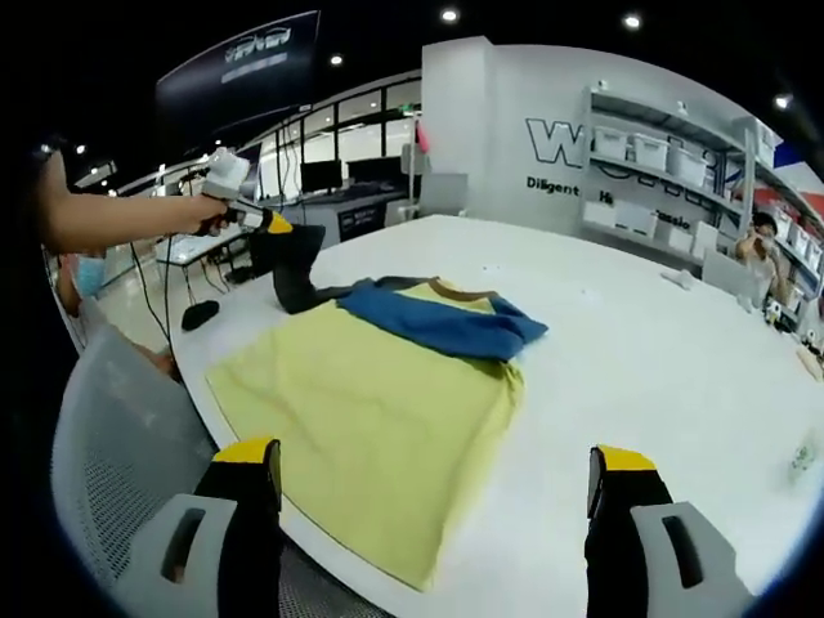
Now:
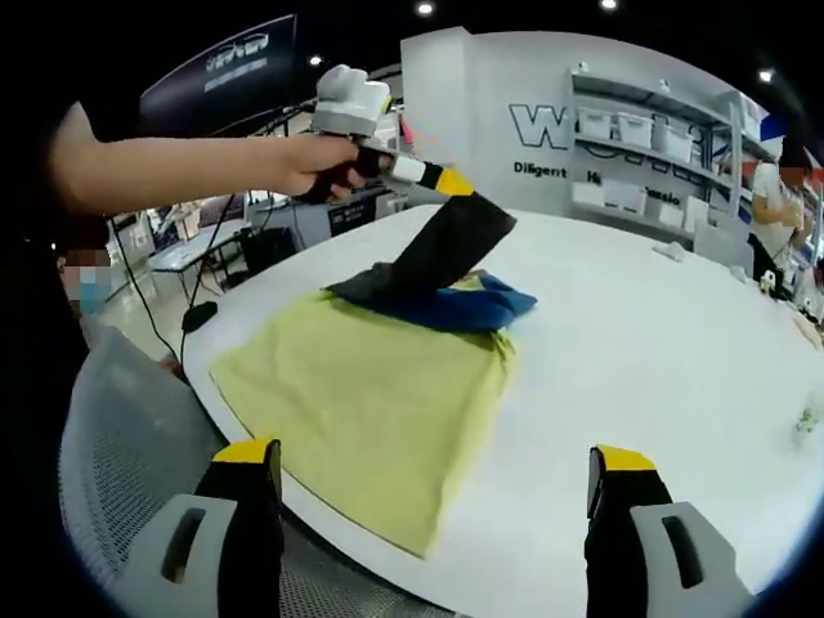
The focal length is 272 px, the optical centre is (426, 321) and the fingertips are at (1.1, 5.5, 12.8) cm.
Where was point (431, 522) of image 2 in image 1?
[431, 557]
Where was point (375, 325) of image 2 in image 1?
[379, 342]
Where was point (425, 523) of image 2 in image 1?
[425, 557]
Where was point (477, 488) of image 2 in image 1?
[480, 526]
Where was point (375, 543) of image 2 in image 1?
[373, 574]
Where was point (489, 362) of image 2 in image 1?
[497, 392]
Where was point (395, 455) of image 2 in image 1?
[397, 484]
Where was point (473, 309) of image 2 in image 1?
[482, 334]
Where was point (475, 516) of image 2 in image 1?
[478, 551]
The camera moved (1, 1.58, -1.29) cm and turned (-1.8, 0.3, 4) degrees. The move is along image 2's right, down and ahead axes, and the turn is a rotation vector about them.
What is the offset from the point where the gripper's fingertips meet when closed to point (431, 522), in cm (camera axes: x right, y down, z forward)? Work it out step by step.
In image 1: (431, 557)
Lens distortion: too large to triangulate
Depth by eye ≈ 15.5 cm
Right of the camera ≈ 0.3 cm
Down from the camera ≈ 14.3 cm
From the fingertips = (right, down, depth) − fingertips = (0.3, 14.3, 15.5) − (1.1, 5.5, 12.8) = (-0.8, 8.8, 2.7) cm
Between the fingers? no
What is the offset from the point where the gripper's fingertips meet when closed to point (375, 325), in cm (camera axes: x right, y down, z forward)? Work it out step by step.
In image 1: (379, 342)
Lens distortion: small
Corrected for the turn = (379, 342) rotated by (1.8, -0.3, -4) degrees = (379, 337)
Disparity in y = 337 − 325 = 12 px
Pixels from centre = 337 − 321 = 16 px
Depth = (focal length × move down − pixels from centre × move ahead) ÷ disparity = (272 × 1.58 − 16 × (-1.29)) ÷ 12 = (429.76 − (-20.64)) ÷ 12 = 450.4 ÷ 12 = 37.5 cm
Right of the camera = (x − centre x) × depth ÷ focal length = (375 − 426) × 37.5 ÷ 272 = -7.0 cm
Down from the camera = (y − centre y) × depth ÷ focal length = (325 − 321) × 37.5 ÷ 272 = 0.6 cm
From the fingertips = (right, down, depth) − fingertips = (-7.0, 0.6, 37.5) − (1.1, 5.5, 12.8) = (-8.1, -4.9, 24.7) cm
Between the fingers? no
